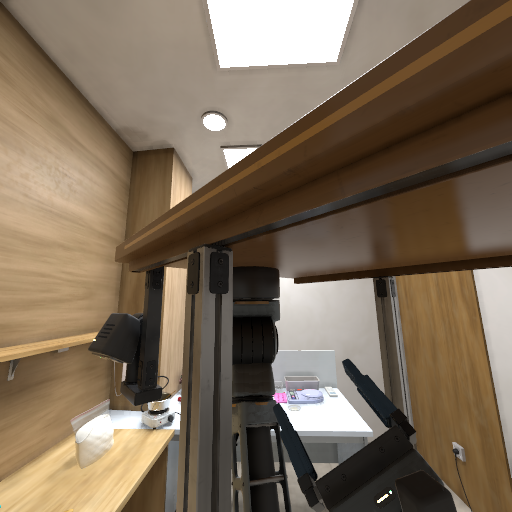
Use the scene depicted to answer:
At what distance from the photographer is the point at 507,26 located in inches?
3.19

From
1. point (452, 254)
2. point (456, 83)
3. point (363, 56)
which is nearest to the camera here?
point (456, 83)

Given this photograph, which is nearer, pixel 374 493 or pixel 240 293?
pixel 374 493

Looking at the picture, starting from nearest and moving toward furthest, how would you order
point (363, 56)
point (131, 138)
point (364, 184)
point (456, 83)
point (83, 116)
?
point (456, 83)
point (364, 184)
point (363, 56)
point (83, 116)
point (131, 138)

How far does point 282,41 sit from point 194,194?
122.0cm

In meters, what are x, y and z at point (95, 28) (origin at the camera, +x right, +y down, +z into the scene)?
(-0.684, -0.969, 1.022)

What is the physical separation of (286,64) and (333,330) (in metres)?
2.22

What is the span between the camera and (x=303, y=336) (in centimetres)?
245.7

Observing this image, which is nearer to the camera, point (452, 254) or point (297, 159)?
point (297, 159)

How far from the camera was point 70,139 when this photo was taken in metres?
1.25

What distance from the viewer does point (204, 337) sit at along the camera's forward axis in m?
0.23

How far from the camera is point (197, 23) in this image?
1.01 meters

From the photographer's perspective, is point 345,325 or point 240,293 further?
point 345,325

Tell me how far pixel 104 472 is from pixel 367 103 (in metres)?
1.40

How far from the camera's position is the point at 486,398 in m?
1.50

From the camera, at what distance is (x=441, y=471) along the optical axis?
1905mm

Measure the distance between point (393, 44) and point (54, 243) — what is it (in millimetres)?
1833

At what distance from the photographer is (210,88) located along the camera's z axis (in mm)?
1314

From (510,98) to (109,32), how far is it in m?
1.50

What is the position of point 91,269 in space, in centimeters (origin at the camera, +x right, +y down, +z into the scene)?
(-94.9, 7.8, 138.4)

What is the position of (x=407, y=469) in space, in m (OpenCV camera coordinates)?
(0.131, 0.184, 0.207)

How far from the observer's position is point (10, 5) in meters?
0.94

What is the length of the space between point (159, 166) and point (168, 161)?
77 millimetres
